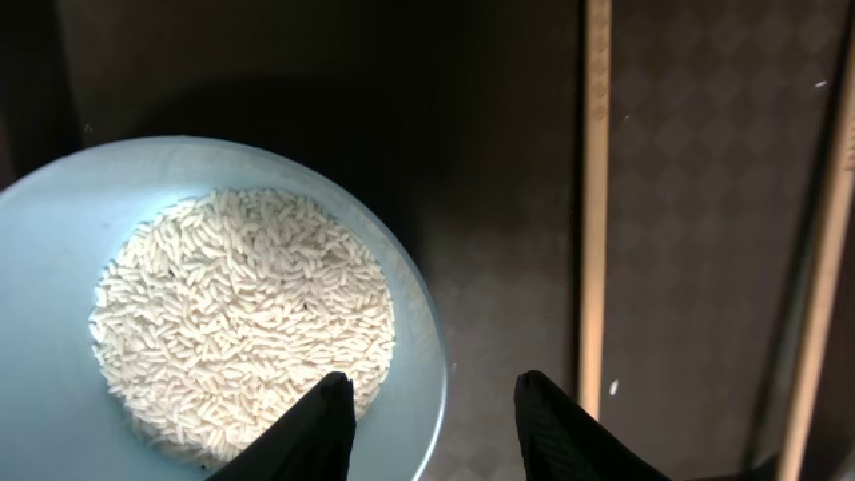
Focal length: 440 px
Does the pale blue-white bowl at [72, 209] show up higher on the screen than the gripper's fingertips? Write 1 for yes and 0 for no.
1.
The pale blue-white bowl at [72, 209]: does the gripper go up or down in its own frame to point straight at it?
Shift up.
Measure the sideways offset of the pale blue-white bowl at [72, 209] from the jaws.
It comes to 9.2 cm left.
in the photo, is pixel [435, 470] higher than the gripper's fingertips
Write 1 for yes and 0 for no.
0.
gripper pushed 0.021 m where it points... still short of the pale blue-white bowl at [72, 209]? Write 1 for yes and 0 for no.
1
